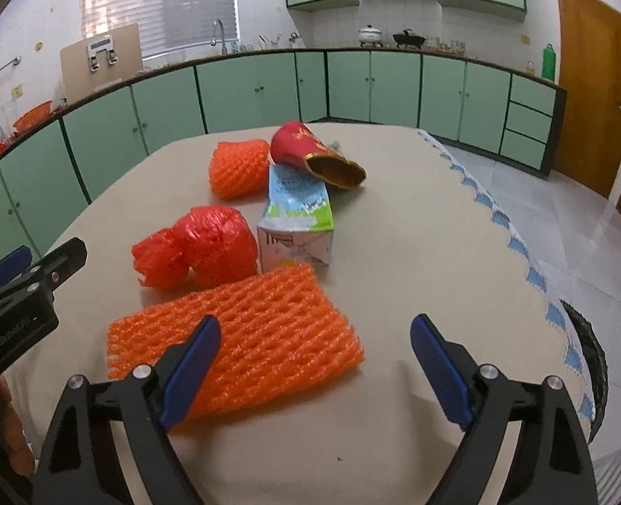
Depth-wise, the spot at (132,74) or the spot at (440,97): which comes first? Reply in plain English.
Of the spot at (132,74) and the spot at (440,97), the one in front from the camera's view is the spot at (132,74).
How far into the scene is the spot at (315,347), counting from the camera? Reply in plain English.
The spot at (315,347) lies at roughly 4 inches from the camera.
Who is nearer to the camera, the spot at (394,206) or the spot at (423,42)? Reply in plain English.
The spot at (394,206) and the spot at (423,42) differ in depth, and the closer of them is the spot at (394,206).
Which is further into the scene, the spot at (365,436) or the spot at (177,100)? Reply in plain English.
In terms of distance to the camera, between the spot at (365,436) and the spot at (177,100) the larger belongs to the spot at (177,100).
Report the point-to-point distance between the spot at (177,100) and the spot at (365,436). Reply in plain English.
The spot at (177,100) and the spot at (365,436) sit about 67 inches from each other.
